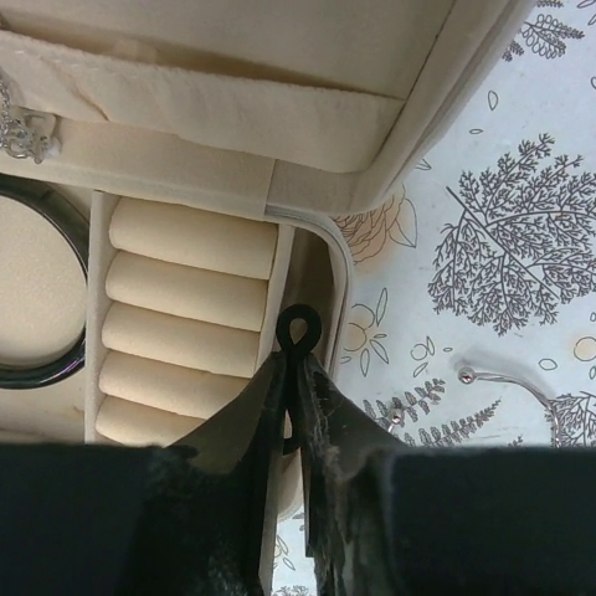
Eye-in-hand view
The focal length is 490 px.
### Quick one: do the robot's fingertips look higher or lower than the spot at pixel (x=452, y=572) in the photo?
higher

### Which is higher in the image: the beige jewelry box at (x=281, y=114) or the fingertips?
the beige jewelry box at (x=281, y=114)

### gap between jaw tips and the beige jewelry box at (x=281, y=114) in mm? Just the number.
75

